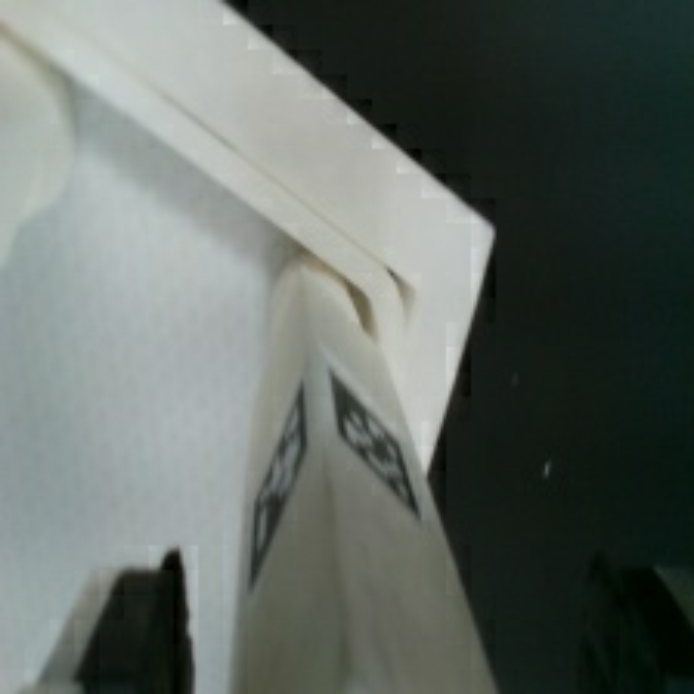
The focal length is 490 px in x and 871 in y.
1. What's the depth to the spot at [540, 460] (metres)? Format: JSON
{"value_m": 0.216}
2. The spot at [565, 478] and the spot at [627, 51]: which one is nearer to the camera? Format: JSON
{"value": "spot at [627, 51]"}
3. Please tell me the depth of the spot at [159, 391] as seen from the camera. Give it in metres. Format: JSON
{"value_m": 0.181}
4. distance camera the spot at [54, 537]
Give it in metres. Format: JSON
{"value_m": 0.184}
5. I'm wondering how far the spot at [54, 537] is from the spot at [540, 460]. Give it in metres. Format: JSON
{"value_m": 0.197}
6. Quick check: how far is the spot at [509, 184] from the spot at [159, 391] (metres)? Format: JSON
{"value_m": 0.141}
